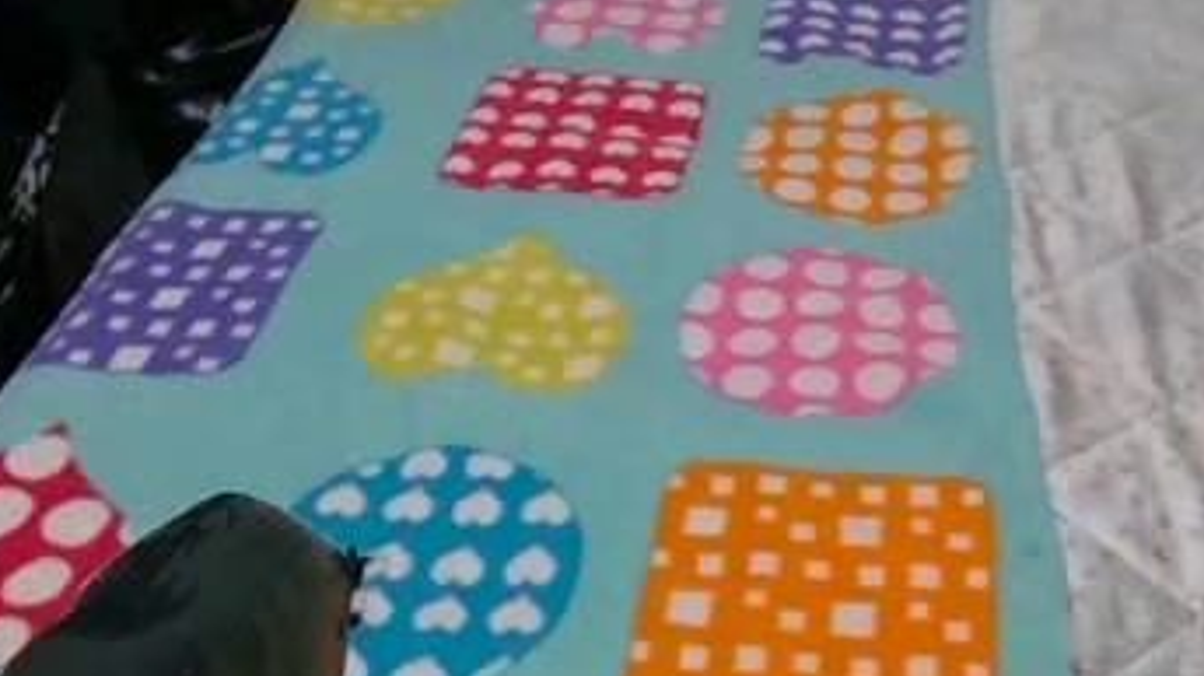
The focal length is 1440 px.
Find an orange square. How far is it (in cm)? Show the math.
Location: (817, 600)
Opposite edges: (644, 593), (997, 617)
Apparent size = sqrt((997 - 644)**2 + (617 - 593)**2) = 354 px
Actual size ~ 13.5 cm
Distance = focal length * actual size / apparent size = 1440 * 13.5 / 354 = 54.9 cm
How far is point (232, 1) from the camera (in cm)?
97.5
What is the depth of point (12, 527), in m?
0.584
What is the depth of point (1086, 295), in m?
0.710
